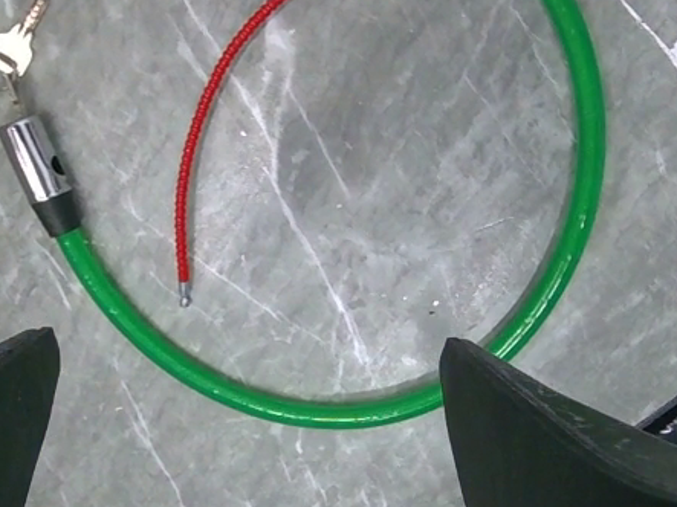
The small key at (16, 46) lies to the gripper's left.
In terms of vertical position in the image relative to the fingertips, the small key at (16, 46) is further up.
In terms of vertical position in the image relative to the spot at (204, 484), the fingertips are further up.
